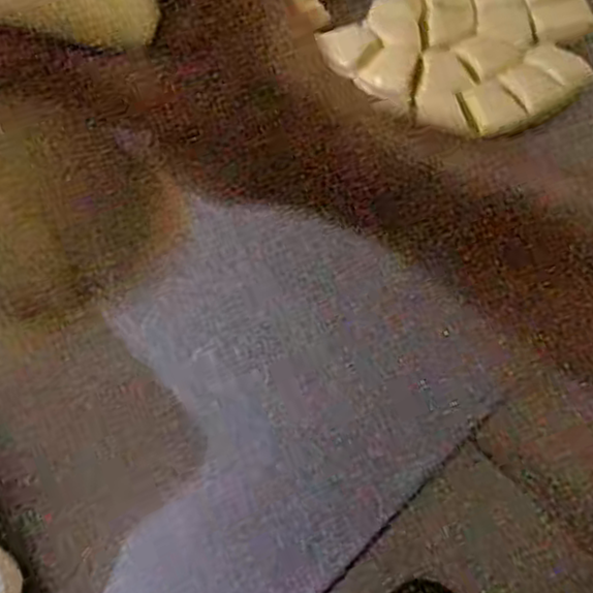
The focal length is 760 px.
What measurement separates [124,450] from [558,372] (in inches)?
10.45

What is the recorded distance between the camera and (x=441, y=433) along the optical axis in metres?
0.457

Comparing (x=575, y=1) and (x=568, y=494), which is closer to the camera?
(x=568, y=494)

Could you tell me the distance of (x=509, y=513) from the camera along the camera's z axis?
0.434 meters

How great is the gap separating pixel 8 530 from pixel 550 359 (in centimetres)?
32.0

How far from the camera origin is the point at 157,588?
475 millimetres

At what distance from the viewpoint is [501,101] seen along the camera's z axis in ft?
1.898

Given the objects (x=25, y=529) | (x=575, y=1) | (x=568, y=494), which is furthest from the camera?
(x=575, y=1)

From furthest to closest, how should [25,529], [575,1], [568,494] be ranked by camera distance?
[575,1]
[25,529]
[568,494]

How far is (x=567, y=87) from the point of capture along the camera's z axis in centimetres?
57.9

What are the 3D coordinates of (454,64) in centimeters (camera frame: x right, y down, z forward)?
(12.9, -19.0, 59.8)

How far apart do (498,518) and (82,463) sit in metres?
0.248

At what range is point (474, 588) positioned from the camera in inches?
17.12

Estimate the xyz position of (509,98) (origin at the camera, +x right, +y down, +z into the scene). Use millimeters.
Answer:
(170, -157, 581)

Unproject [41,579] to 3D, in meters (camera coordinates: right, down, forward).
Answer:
(-0.143, 0.157, 0.460)

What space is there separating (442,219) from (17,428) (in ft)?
0.922

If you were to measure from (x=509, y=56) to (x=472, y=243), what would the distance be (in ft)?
0.798

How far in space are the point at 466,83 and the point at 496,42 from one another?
0.053m

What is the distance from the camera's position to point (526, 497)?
0.431m

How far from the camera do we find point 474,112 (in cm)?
57.7

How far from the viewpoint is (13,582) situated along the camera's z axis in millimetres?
452
